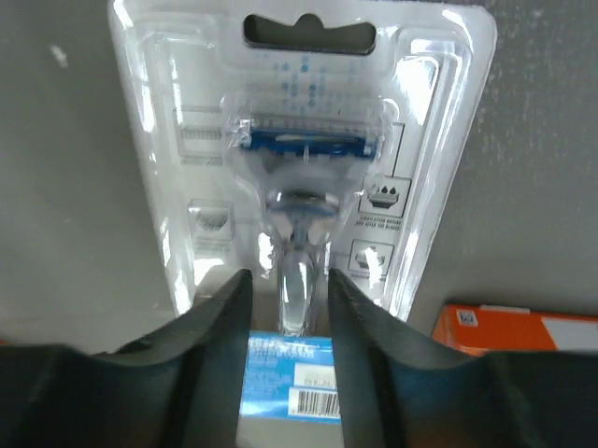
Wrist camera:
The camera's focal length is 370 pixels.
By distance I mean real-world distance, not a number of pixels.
**So how far is the point at x=249, y=39 from the point at x=223, y=171? Tell me briefly.**
Estimated: 4.5 centimeters.

**How much is the distance from the point at x=15, y=231 to the point at x=533, y=138? Tell me briefly.**
Around 20.8 centimeters.

**Check: the point at x=223, y=171 nearer than 5.4 centimeters to camera?**
no

